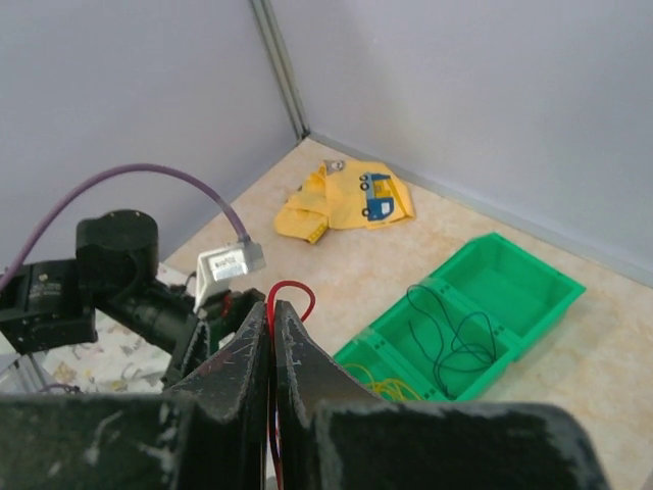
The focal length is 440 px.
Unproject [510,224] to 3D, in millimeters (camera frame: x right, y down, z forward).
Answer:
(310, -35, 776)

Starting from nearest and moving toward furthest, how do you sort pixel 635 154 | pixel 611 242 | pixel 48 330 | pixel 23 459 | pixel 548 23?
pixel 23 459 → pixel 48 330 → pixel 548 23 → pixel 635 154 → pixel 611 242

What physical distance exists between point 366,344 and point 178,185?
0.54 metres

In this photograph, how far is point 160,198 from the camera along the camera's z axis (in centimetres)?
89.7

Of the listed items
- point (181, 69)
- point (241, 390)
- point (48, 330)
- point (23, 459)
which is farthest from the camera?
point (181, 69)

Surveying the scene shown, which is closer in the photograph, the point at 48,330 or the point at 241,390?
the point at 241,390

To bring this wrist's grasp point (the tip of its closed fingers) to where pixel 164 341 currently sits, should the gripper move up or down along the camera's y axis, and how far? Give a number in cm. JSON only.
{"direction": "down", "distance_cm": 7.0}

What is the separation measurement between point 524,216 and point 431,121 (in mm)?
225

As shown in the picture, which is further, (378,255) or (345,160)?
(345,160)

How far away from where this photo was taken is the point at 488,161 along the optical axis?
0.75 metres

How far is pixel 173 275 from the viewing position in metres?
0.85

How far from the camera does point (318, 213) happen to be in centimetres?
84.5

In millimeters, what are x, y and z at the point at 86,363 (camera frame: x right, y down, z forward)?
(-443, 220, 772)

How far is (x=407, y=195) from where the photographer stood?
847 millimetres

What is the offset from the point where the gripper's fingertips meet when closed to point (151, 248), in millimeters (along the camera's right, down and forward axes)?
(-139, -18, 235)

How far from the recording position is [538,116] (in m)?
0.64

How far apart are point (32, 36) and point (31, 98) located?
9.1 cm

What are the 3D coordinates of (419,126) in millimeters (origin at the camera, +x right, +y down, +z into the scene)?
(164, -212, 805)

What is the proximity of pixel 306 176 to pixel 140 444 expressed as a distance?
94.4 cm

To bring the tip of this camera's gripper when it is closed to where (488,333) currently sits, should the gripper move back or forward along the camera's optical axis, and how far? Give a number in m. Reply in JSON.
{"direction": "forward", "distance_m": 0.436}

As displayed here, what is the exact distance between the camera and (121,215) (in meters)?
0.39

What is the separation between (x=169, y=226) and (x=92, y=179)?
24.3cm

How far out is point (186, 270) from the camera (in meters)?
0.87

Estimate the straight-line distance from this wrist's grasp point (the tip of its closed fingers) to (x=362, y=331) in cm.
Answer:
53.4

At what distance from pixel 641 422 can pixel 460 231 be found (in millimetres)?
358

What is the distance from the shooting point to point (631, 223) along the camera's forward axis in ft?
2.13

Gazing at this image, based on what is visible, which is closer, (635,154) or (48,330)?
(48,330)
